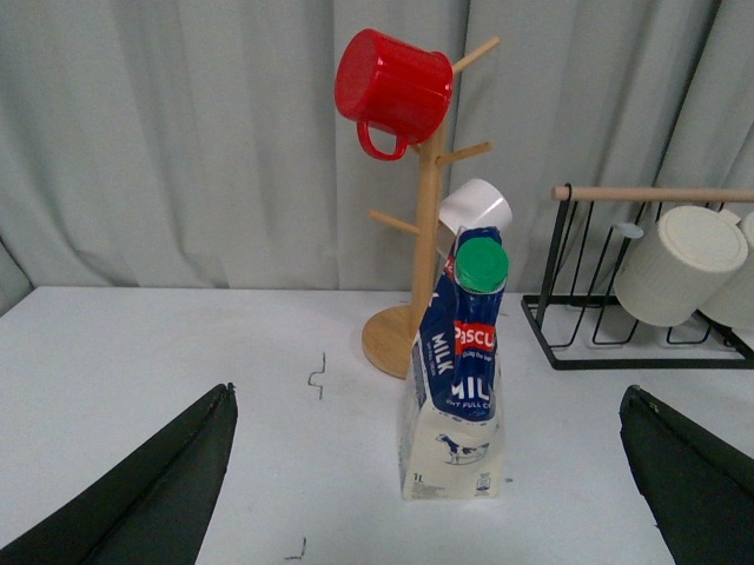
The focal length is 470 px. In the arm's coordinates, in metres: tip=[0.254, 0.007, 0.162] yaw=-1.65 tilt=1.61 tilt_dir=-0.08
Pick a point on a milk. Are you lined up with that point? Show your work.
Milk: pixel (458, 390)
Spot straight below the gripper: below the image
Offset right in the image ≈ 0.045 m
Offset up in the image ≈ 0.137 m
Image right, in the arm's axes = (cos(yaw), sin(yaw)) = (cos(-1.65), sin(-1.65)) = (-0.079, -0.997)
Image up, in the arm's axes = (-sin(yaw), cos(yaw)) = (0.997, -0.079)
Move = offset right · image right + offset up · image up = 0.045 · (-0.079, -0.997) + 0.137 · (0.997, -0.079) = (0.133, -0.056) m
Goal = tip + move = (0.254, 0.007) + (0.133, -0.056) = (0.387, -0.049) m
Distance to move = √(0.133² + (-0.056)²) = 0.144 m
Lined up (within 0.02 m)? 0.144 ≥ 0.02, so no
